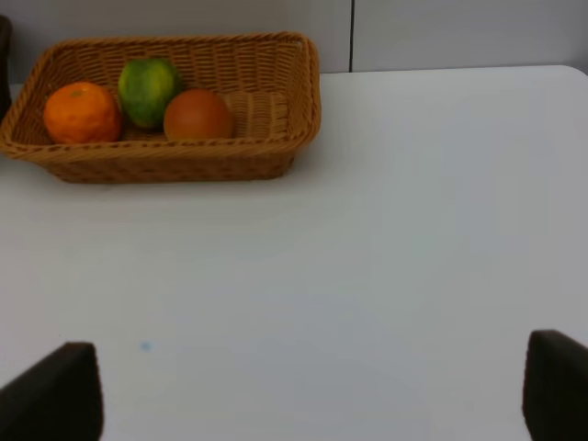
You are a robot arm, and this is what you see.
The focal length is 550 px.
Quick one: lateral offset from the jaws to the orange-tan basket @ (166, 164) (centimeters)? Answer in JSON. Positive means left.
=> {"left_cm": 11.9}
Ignoring left-right and up-down, how far ahead of the fingers along the tool axis is the orange-tan basket (centimeters)? Answer in JSON.
=> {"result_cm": 38.9}
